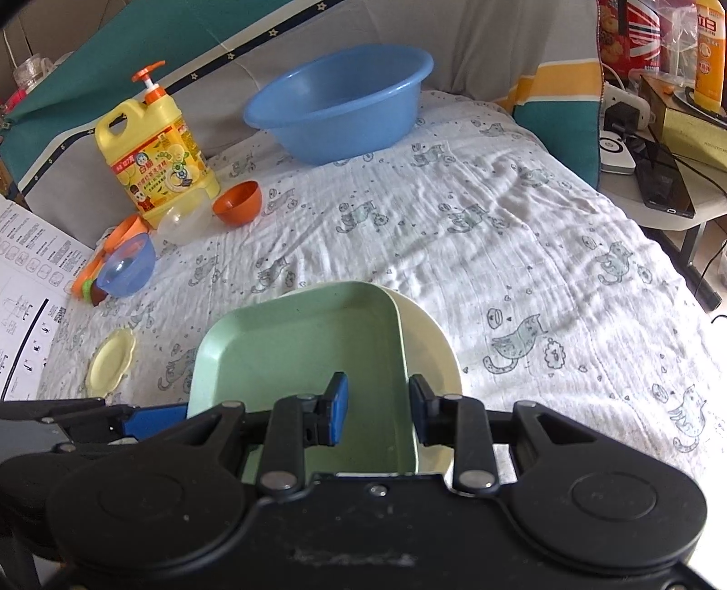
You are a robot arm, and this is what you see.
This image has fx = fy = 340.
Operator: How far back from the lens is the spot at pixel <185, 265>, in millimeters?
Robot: Roughly 379 millimeters.
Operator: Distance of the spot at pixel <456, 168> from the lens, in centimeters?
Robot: About 35 centimeters.
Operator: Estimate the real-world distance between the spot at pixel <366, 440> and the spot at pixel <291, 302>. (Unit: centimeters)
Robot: 9 centimeters or so.
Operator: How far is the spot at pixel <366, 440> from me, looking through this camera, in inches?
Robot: Around 6 inches.
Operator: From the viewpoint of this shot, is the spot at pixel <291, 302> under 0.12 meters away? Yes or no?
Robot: No.
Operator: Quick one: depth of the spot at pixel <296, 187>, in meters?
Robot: 0.41 meters, roughly.
